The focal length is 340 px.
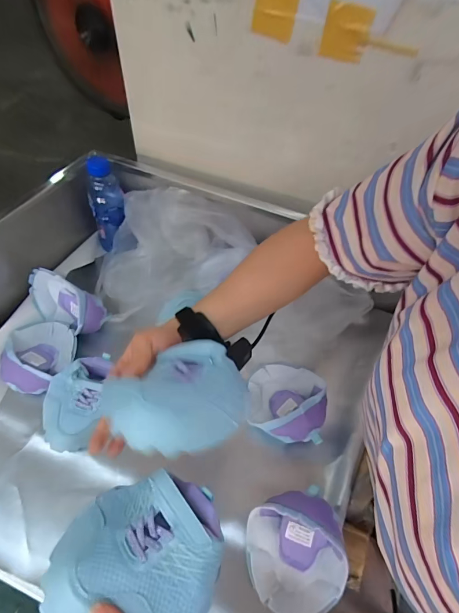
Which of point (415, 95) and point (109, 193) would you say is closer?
point (415, 95)

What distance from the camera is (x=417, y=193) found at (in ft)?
0.905

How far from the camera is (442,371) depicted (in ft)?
0.760

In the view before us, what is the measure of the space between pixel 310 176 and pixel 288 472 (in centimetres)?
50.9

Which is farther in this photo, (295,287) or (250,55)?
(250,55)

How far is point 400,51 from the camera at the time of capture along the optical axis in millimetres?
466

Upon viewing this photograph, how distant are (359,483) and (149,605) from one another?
0.339 metres

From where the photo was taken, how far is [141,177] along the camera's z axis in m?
0.730

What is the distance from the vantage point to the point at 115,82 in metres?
1.122

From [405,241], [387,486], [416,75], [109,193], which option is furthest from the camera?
[109,193]

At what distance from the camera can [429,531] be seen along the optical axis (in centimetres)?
21.2

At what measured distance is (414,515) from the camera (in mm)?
226

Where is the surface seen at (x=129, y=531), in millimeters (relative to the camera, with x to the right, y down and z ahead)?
(-87, 195, 284)

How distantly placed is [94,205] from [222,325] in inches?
18.66

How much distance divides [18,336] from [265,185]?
1.748 ft

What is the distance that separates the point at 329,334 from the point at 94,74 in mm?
1165

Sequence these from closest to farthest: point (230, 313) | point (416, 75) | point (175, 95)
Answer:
point (230, 313) < point (416, 75) < point (175, 95)

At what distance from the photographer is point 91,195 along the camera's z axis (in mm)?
715

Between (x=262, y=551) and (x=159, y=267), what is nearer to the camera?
(x=262, y=551)

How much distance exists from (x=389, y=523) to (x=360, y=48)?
556mm

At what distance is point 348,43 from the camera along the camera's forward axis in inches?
18.72

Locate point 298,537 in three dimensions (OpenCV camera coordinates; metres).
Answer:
(0.092, 0.306, 0.431)

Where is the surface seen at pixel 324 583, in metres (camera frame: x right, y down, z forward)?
(0.119, 0.348, 0.403)
